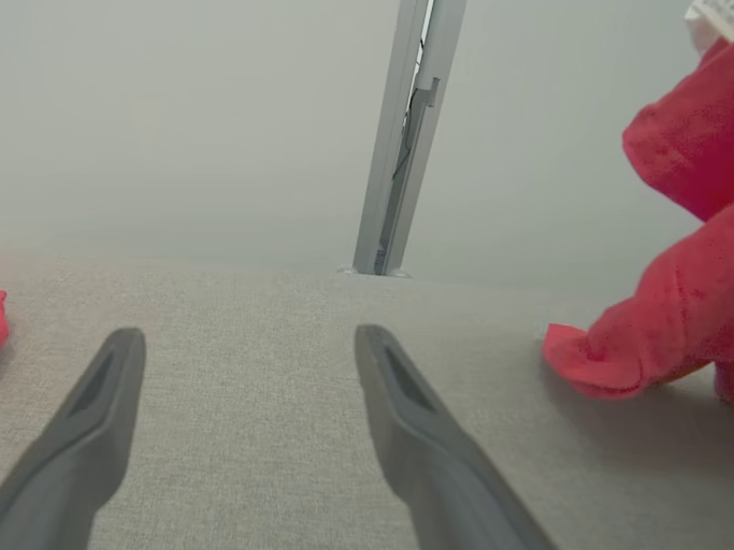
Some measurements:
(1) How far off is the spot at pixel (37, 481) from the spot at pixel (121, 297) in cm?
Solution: ~31.7 cm
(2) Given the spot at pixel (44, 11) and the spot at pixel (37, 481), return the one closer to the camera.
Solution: the spot at pixel (37, 481)
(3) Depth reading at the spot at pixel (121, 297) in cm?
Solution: ~34.8 cm
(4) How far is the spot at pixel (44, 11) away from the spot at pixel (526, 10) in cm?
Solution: ~54.7 cm
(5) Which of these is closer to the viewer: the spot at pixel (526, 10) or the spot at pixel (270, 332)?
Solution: the spot at pixel (270, 332)
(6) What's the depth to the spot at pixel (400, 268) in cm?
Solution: ~77.0 cm
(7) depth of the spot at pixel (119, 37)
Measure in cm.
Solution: ~58.1 cm
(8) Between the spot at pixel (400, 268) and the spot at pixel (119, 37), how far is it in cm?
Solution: ~46.5 cm
